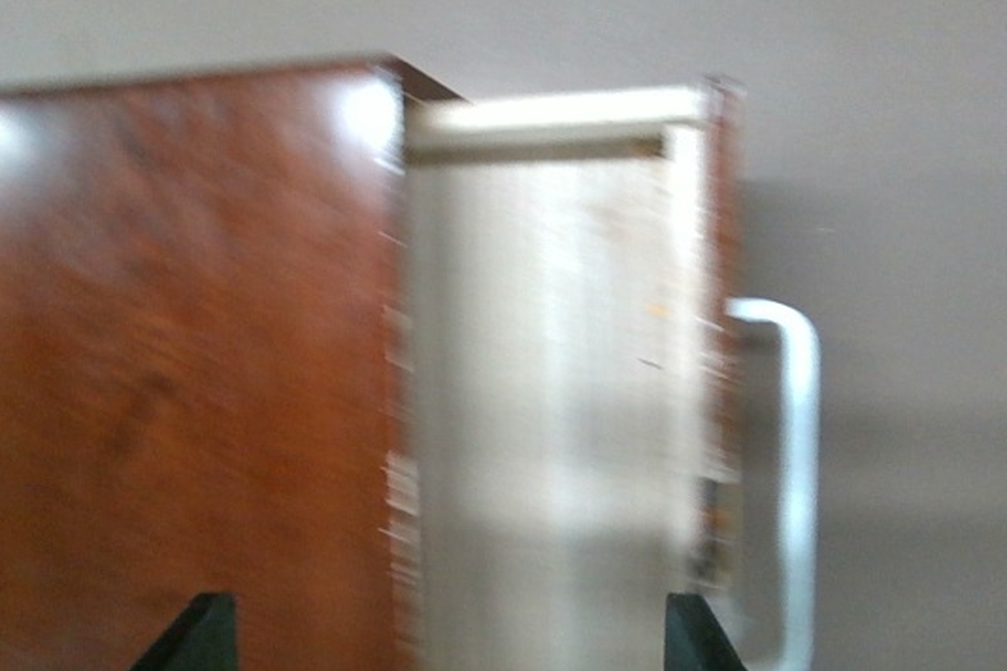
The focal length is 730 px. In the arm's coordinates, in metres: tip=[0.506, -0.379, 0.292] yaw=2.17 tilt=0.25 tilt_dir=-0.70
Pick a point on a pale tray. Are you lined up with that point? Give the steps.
Pale tray: at (549, 438)
Spot straight below the gripper: (561, 422)
Error right in the picture ≈ -0.006 m
Error up in the picture ≈ -0.007 m
Picture right, in the arm's axes = (cos(yaw), sin(yaw)) = (cos(2.17), sin(2.17)) = (-0.564, 0.826)
Picture up, in the arm's axes = (-sin(yaw), cos(yaw)) = (-0.826, -0.564)
Move = error right × picture right + error up × picture up = -0.006 × (-0.564, 0.826) + (-0.007) × (-0.826, -0.564) = (0.009, -0.001) m
New position = tip + move = (0.506, -0.379) + (0.009, -0.001) = (0.515, -0.380) m
Length of the move = √(0.009² + (-0.001)²) = 0.009 m
Lined up (within 0.02 m)? 0.009 < 0.02, so yes
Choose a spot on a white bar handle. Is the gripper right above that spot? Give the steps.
White bar handle: at (794, 477)
Spot straight below the gripper: (561, 422)
Error right in the picture ≈ 0.117 m
Error up in the picture ≈ -0.066 m
Picture right, in the arm's axes = (cos(yaw), sin(yaw)) = (cos(2.17), sin(2.17)) = (-0.564, 0.826)
Picture up, in the arm's axes = (-sin(yaw), cos(yaw)) = (-0.826, -0.564)
Move = error right × picture right + error up × picture up = 0.117 × (-0.564, 0.826) + (-0.066) × (-0.826, -0.564) = (-0.011, 0.134) m
New position = tip + move = (0.506, -0.379) + (-0.011, 0.134) = (0.495, -0.245) m
Length of the move = √((-0.011)² + 0.134²) = 0.134 m
Lined up (within 0.02 m)? 0.134 ≥ 0.02, so no
